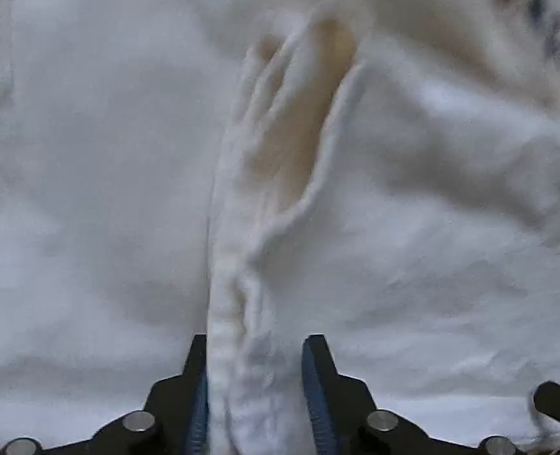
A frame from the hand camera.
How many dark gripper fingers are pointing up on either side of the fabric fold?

Two fingers.

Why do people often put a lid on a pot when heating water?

A lid keeps heat and steam in, so the water boils sooner.

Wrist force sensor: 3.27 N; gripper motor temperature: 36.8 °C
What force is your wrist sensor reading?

My wrist force sensor is reading 3.27 N.

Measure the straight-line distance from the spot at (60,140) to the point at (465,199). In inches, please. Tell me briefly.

~7.3 inches

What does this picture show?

It shows a close-up of pale, wrinkled fabric with a dark gripper at the bottom edge, its fingers on either side of a fold.

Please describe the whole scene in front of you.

Pale, off-white fabric fills most of the view, with a raised fold running down the middle. The dark fingers of a gripper come in from the bottom, one on each side of the fold. A small patch of something dark and patterned shows in the top right corner.

